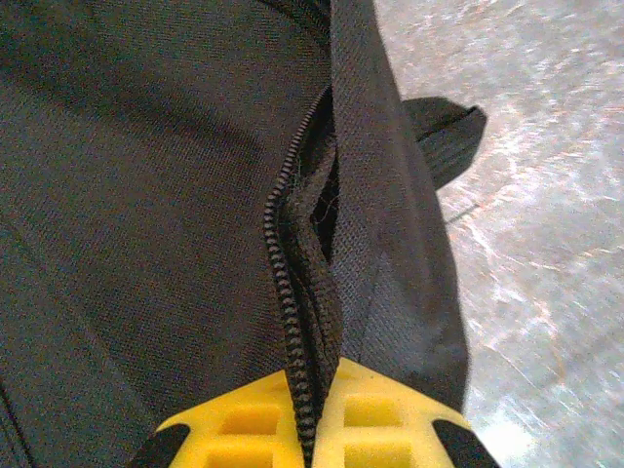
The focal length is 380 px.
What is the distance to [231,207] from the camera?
7.49 inches

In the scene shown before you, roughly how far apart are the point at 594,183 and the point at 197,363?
213 millimetres

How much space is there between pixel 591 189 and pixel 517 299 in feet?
0.21

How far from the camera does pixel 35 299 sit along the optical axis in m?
0.19

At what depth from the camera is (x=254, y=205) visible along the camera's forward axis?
0.19m

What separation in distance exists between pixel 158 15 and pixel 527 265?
222mm

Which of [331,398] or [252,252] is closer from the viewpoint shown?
[331,398]

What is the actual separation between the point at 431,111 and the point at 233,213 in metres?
0.11

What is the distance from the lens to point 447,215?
0.19 m

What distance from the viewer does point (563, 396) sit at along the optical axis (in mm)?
189

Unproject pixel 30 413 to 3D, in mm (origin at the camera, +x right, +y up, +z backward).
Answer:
(-134, -87, -184)

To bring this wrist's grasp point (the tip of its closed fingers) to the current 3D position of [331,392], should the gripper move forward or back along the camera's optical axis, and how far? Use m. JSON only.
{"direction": "back", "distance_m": 0.020}

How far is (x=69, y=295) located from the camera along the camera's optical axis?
0.609 feet

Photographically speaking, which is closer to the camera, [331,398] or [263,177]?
[331,398]

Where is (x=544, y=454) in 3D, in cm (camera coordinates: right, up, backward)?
(11.9, -11.0, -19.0)

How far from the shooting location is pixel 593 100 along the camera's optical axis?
0.18 m

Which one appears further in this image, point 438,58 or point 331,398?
point 438,58

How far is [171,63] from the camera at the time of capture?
7.43 inches

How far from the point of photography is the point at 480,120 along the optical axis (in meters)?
0.18

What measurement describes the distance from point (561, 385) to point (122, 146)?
0.819ft

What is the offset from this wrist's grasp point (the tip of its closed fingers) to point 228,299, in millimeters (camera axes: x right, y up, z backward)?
(-40, 3, -96)

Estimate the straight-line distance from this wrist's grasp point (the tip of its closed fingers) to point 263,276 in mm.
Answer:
99

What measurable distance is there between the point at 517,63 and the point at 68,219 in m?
0.23

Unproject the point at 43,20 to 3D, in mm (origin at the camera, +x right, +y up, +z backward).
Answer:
(-133, 107, -191)

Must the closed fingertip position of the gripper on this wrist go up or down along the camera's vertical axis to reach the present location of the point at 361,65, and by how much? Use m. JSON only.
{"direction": "up", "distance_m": 0.088}
